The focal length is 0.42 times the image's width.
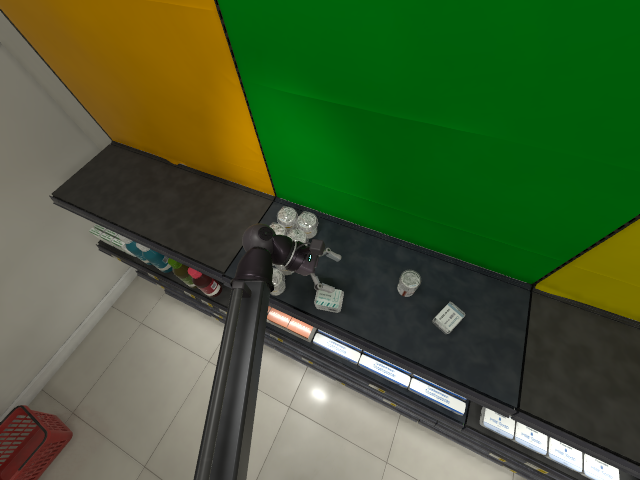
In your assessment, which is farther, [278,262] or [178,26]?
[178,26]

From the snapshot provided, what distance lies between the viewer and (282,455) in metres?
1.571

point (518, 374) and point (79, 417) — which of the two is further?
point (79, 417)

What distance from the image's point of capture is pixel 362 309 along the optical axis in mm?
851

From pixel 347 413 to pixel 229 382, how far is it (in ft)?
4.863

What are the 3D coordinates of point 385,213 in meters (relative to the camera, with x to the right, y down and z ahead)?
(0.205, -0.083, 0.883)

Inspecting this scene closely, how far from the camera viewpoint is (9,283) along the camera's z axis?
149.3cm

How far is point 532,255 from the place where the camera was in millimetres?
754

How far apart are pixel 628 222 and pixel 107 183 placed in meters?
1.657

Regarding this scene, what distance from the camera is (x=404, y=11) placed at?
448 millimetres

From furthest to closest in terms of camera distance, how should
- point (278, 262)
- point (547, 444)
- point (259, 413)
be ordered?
1. point (259, 413)
2. point (547, 444)
3. point (278, 262)

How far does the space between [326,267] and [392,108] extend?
0.516 meters

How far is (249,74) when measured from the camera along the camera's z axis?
0.678 m

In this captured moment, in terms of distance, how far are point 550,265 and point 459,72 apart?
58.5 centimetres

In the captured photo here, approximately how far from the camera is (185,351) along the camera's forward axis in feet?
6.206

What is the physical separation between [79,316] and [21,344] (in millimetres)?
301

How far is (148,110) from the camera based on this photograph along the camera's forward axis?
0.994m

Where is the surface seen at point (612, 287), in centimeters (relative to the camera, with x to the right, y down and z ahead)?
(74.9, 12.2, 72.3)

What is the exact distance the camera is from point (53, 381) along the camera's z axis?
1848mm

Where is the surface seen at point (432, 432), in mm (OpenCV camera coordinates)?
(629, 1076, 1580)

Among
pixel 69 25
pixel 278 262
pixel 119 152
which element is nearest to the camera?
pixel 278 262

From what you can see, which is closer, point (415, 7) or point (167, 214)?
point (415, 7)

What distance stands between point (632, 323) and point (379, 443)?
1.310m
